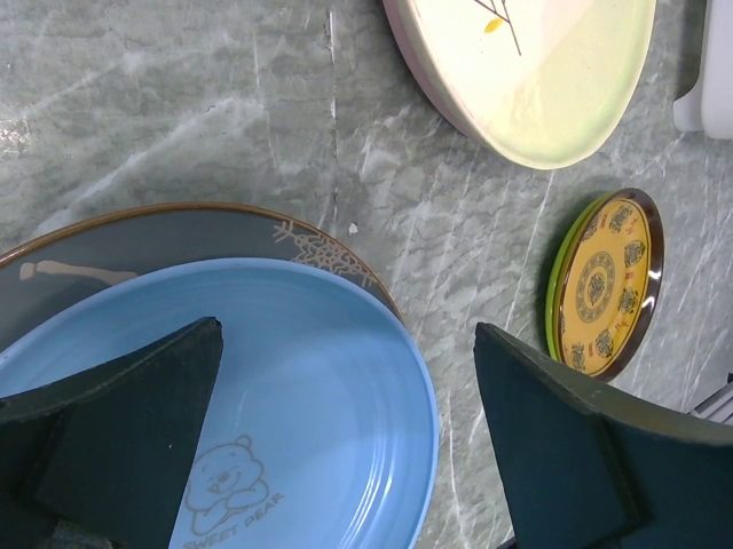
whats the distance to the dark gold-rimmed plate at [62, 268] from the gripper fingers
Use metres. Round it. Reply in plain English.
The distance from the fingertips to the dark gold-rimmed plate at [62, 268] is 0.09 metres.
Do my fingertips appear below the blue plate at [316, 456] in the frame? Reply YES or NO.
NO.
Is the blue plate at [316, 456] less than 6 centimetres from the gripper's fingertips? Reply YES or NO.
NO.
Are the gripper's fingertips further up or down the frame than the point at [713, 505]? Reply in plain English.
In the frame, the gripper's fingertips appear further up.
